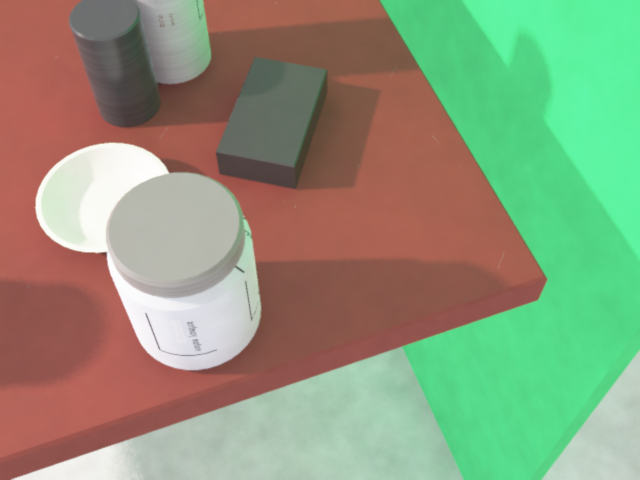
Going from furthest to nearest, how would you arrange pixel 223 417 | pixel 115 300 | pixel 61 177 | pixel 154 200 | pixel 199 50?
pixel 223 417
pixel 199 50
pixel 61 177
pixel 115 300
pixel 154 200

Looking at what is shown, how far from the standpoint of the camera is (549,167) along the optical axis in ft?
2.14

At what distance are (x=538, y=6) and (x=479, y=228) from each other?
0.20 meters

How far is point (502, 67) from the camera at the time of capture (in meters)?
0.68

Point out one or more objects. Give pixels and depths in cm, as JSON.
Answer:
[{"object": "bowl", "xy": [90, 192], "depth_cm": 51.5}, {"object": "cylinder", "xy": [116, 60], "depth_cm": 49.8}]

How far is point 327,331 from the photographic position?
466 millimetres

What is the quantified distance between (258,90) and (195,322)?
0.20 meters

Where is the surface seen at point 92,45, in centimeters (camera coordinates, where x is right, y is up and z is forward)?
(-13.7, 11.7, 48.7)

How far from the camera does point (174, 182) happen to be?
405 millimetres

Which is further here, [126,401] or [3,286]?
[3,286]

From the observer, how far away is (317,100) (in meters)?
0.53

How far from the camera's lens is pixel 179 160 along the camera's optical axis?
1.753 feet

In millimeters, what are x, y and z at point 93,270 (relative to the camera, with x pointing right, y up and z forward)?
(-136, -18, 488)

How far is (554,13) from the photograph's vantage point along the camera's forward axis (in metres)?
0.58

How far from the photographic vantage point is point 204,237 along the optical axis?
0.39 m

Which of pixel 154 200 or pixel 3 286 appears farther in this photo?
pixel 3 286

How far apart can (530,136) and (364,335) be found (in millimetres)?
289

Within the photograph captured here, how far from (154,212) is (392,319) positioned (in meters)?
0.15
